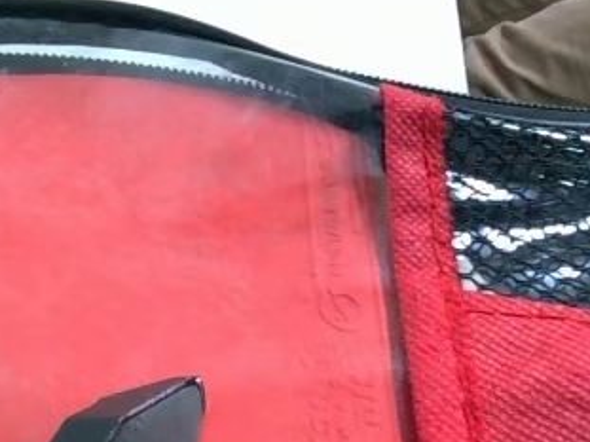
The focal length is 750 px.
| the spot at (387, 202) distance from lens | 132 millimeters |
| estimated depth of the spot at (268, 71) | 148 millimeters |
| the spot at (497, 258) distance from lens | 124 millimeters |
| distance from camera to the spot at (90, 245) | 129 millimeters |
